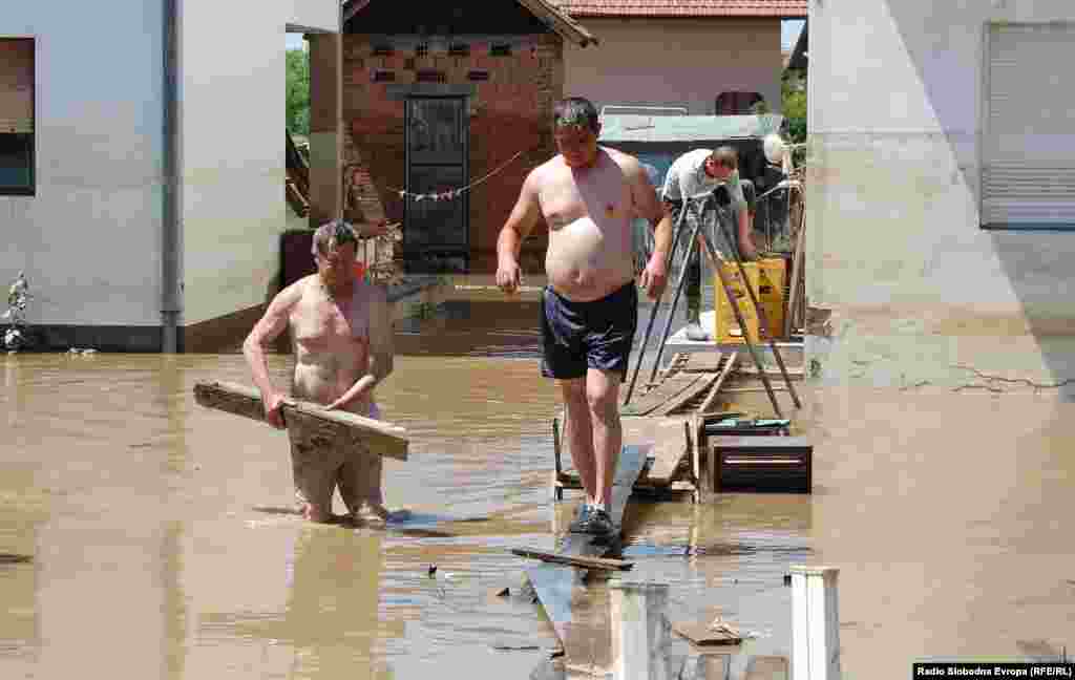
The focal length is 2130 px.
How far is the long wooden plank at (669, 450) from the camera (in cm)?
1159.4
